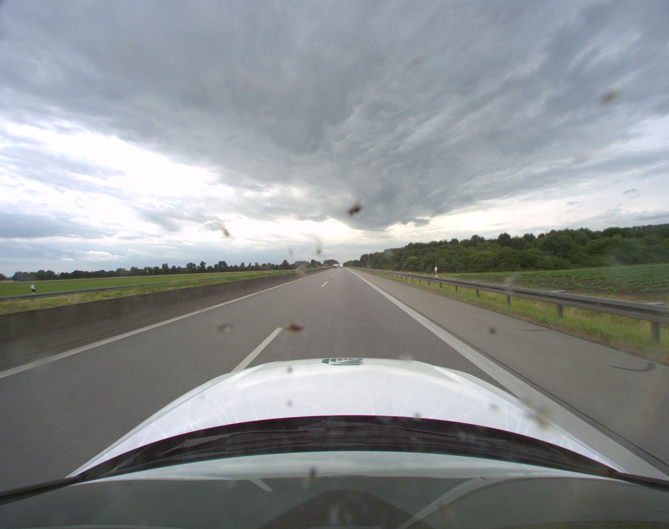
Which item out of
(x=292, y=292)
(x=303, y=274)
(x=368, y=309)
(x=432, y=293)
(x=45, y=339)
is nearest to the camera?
(x=45, y=339)

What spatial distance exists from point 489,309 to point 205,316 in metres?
9.24

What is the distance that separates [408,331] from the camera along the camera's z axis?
18.5ft

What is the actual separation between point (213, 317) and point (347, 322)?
14.4 feet

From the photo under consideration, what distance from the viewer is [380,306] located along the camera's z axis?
356 inches

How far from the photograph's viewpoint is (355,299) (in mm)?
11273

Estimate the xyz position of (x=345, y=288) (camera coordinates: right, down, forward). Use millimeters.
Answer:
(457, 1677, 16874)

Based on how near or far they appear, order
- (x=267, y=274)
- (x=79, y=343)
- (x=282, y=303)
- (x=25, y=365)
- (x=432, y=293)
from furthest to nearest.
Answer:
(x=267, y=274) > (x=432, y=293) > (x=282, y=303) > (x=79, y=343) > (x=25, y=365)

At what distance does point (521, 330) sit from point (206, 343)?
266 inches

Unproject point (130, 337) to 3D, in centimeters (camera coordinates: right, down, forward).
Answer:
(-481, 169, 578)

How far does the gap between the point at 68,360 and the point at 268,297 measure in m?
8.39

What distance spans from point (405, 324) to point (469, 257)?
6903 centimetres

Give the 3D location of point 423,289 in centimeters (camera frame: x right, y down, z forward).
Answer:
(492, 155, 1457)

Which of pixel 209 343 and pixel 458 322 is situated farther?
pixel 458 322

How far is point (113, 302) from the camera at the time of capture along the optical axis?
20.5 ft

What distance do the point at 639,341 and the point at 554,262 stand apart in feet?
244

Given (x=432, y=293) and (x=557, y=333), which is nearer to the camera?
(x=557, y=333)

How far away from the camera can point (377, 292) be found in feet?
46.3

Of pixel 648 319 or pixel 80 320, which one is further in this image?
pixel 80 320

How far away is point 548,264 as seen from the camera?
61.2 metres

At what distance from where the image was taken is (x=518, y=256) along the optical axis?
62.3 metres

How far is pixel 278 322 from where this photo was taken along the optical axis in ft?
22.8

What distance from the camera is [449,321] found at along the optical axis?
21.3ft
